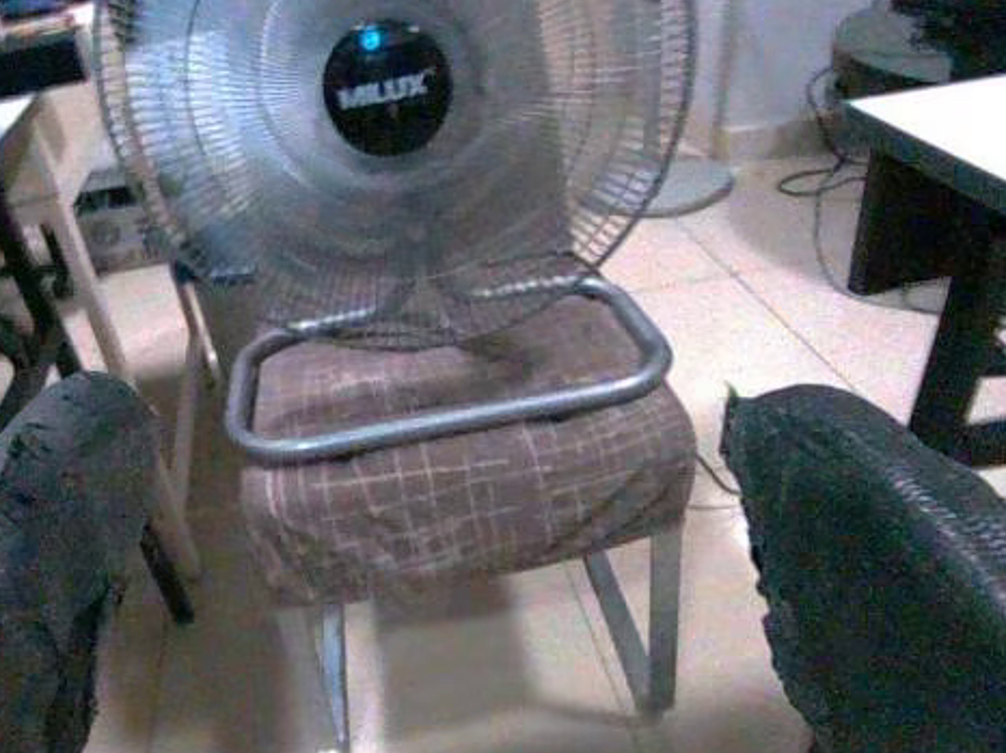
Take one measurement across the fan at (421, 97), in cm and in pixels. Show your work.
True size ≈ 44.0 cm
Edge pixels: (102, 97), (687, 97)
Apparent size = 687 - 102 = 585 px
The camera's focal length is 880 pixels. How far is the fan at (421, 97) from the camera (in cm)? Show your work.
Distance from the camera = focal length · true size / apparent size = 880 · 44.0 / 585 = 66.2 cm
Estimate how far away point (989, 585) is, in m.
0.06
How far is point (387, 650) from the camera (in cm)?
103.2
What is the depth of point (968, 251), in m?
0.48
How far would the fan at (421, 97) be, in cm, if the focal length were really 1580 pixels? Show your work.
Distance from the camera = focal length · true size / apparent size = 1580 · 44.0 / 585 = 118.8 cm
